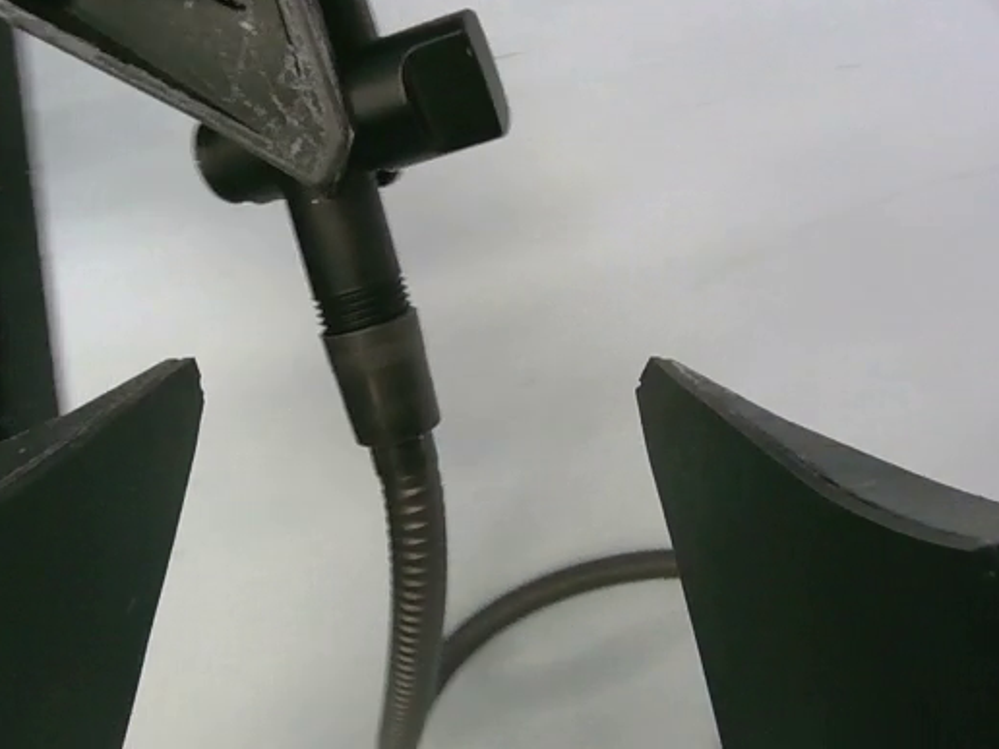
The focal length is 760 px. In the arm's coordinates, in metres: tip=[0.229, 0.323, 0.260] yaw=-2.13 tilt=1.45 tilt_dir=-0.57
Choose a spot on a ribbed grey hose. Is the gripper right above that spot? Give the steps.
Ribbed grey hose: at (405, 467)
Where the gripper would land: (413, 412)
Gap right in the picture ≈ -0.001 m
Gap up in the picture ≈ -0.009 m
Picture right, in the arm's axes = (cos(yaw), sin(yaw)) = (cos(-2.13), sin(-2.13)) = (-0.531, -0.848)
Picture up, in the arm's axes = (-sin(yaw), cos(yaw)) = (0.848, -0.531)
Move = gap right × picture right + gap up × picture up = -0.001 × (-0.531, -0.848) + (-0.009) × (0.848, -0.531) = (-0.007, 0.006) m
New position = tip + move = (0.229, 0.323) + (-0.007, 0.006) = (0.222, 0.329) m
Length of the move = √((-0.007)² + 0.006²) = 0.009 m
Lined up (within 0.02 m)? 0.009 < 0.02, so yes
